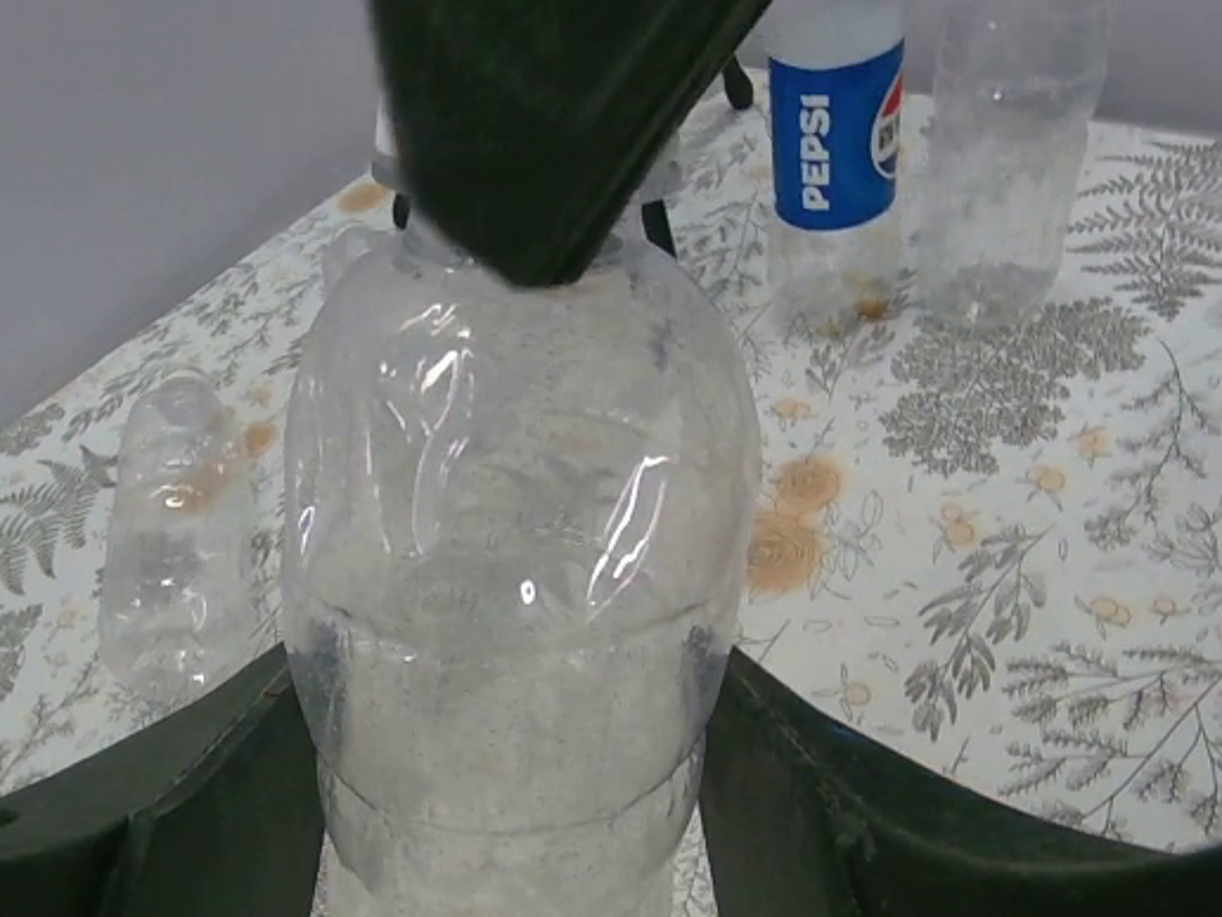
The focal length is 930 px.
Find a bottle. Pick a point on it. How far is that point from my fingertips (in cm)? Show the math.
Where the fingertips would meet: at (517, 652), depth ≈ 14.9 cm
Bottle: at (832, 31), depth ≈ 36.7 cm
Ahead = object depth - fingertip depth = 36.7 - 14.9 = 21.8 cm
Right of the fingertips ≈ 12.4 cm
Down from the fingertips ≈ -22.0 cm
Distance = √(ahead² + right² + down²) = √(21.8² + 12.4² + (-22.0)²) = 33.4 cm
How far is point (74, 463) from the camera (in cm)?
56.4
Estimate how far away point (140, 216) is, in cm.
63.6
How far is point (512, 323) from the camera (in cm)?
9.1
